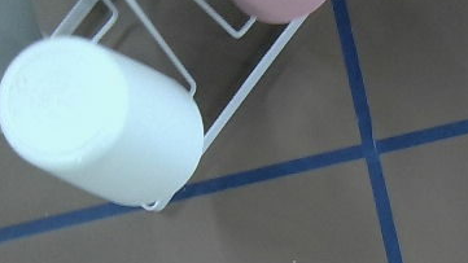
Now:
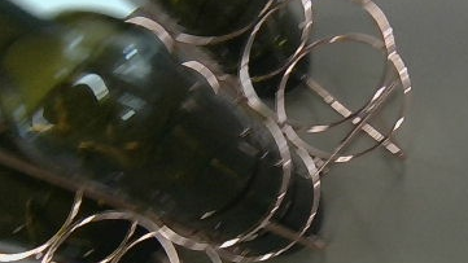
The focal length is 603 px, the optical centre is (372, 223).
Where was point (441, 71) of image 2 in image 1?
out of view
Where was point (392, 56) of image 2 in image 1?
out of view
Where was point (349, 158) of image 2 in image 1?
out of view
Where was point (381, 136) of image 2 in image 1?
out of view
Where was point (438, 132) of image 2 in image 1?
out of view
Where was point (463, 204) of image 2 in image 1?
out of view
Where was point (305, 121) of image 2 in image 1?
out of view
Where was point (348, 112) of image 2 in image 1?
out of view
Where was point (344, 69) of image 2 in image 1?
out of view
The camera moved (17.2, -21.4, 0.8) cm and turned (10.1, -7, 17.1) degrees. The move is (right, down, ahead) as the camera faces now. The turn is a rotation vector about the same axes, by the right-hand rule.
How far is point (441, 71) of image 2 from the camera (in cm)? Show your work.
In image 1: out of view, so can't triangulate
Depth ~ 43.6 cm
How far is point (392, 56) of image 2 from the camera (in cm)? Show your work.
In image 1: out of view, so can't triangulate
Depth ~ 44.5 cm
